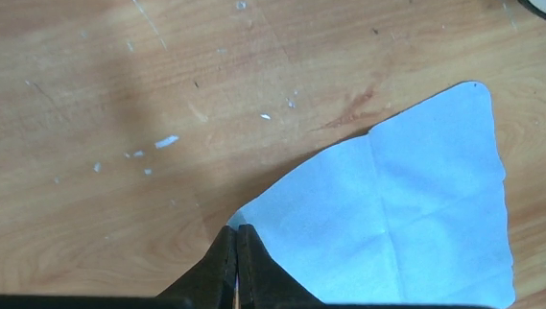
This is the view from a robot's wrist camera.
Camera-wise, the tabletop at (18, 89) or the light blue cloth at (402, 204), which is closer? Pretty sure it's the tabletop.
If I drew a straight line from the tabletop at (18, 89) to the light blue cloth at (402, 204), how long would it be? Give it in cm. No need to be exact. The distance is about 16 centimetres.
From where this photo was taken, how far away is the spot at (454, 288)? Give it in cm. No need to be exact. It's 21 centimetres away.
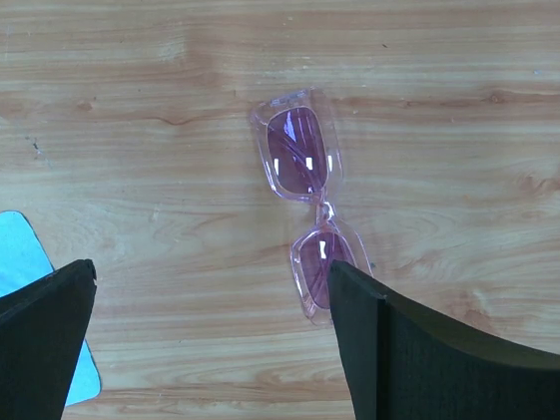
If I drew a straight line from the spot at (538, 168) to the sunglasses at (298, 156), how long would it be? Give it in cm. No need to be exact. The distance is about 15 centimetres.
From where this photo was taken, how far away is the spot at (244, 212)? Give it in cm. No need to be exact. It's 28 centimetres away.
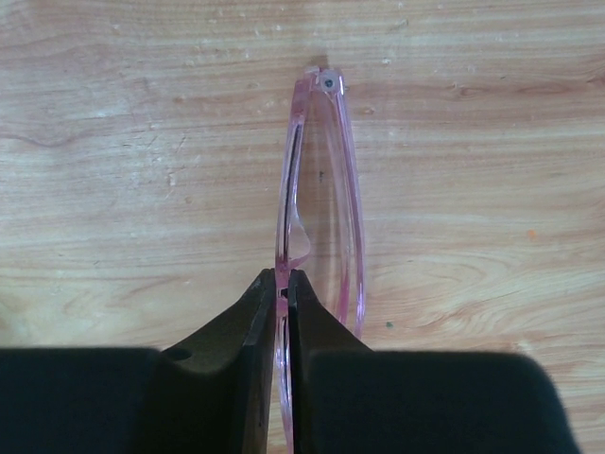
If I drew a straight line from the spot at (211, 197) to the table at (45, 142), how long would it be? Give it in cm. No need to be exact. The distance is about 6 centimetres.
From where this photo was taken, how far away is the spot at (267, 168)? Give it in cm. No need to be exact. It's 15 centimetres away.
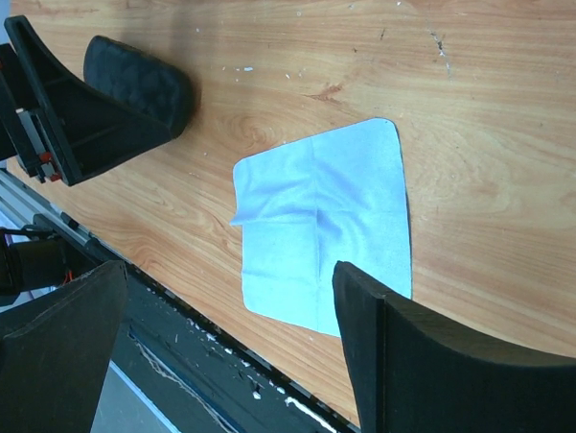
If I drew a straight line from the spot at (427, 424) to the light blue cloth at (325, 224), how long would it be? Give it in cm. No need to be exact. The distance is about 20 centimetres.
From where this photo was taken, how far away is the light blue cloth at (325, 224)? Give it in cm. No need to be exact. It's 28 centimetres away.
